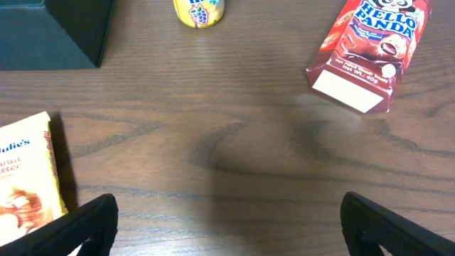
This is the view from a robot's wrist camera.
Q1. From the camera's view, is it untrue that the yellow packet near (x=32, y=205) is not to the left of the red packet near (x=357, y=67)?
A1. Yes.

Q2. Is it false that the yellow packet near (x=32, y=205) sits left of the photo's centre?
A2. No.

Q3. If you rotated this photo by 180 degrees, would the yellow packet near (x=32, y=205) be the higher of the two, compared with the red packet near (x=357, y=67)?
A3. Yes.

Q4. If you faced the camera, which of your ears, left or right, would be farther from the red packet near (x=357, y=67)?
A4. Right.

